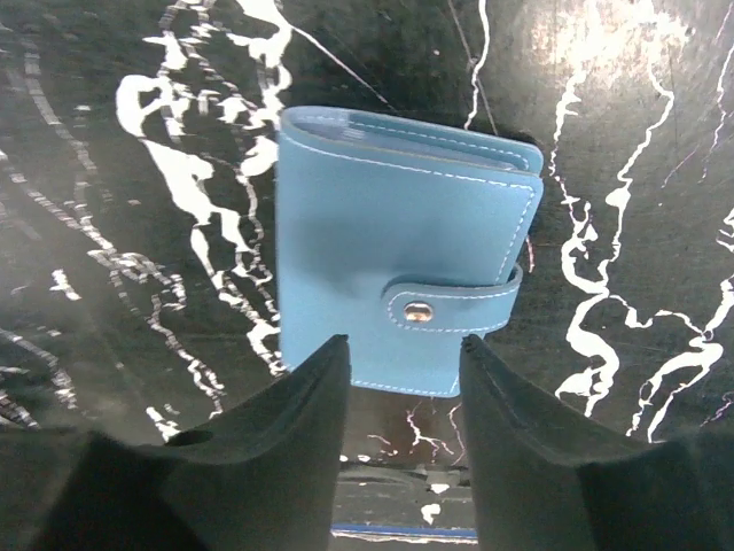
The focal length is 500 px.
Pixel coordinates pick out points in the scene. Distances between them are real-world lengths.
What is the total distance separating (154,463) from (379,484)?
11.38 inches

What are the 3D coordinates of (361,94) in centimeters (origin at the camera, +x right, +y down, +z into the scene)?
(-0.1, -5.1, 14.2)

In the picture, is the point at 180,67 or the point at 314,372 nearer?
the point at 314,372

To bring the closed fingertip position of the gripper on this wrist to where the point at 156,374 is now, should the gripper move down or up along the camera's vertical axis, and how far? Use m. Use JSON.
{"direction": "down", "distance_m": 0.028}

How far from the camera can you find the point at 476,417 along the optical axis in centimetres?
10.6

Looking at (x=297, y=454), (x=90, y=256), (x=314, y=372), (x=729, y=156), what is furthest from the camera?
(x=90, y=256)

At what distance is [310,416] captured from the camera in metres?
0.09

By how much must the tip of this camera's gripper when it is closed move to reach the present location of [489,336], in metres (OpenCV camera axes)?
(0.040, 0.005, 0.053)

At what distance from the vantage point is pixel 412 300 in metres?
0.16

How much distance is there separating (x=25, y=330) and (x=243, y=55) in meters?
0.18

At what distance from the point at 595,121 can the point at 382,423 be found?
0.579ft

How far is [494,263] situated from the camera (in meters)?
0.15

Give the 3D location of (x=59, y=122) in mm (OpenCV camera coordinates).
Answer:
(-95, -48, 162)

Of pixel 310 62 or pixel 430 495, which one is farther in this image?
pixel 430 495

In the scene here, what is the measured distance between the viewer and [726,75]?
0.406 feet

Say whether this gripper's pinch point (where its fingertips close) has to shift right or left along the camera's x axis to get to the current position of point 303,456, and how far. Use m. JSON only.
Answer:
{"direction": "left", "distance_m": 0.021}

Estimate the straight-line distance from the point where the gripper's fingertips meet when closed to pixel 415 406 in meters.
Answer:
0.10

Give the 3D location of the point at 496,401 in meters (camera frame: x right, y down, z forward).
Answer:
(0.024, 0.023, 0.091)

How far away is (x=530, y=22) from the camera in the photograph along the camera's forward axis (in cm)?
12.4

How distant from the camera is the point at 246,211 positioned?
0.18 m

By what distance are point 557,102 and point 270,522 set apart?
126 millimetres

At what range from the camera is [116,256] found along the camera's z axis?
0.20m

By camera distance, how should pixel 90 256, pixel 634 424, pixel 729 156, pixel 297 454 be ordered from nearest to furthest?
1. pixel 297 454
2. pixel 729 156
3. pixel 90 256
4. pixel 634 424

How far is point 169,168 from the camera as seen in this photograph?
0.17 metres

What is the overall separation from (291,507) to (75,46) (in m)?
0.14

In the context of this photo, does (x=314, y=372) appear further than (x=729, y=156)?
No
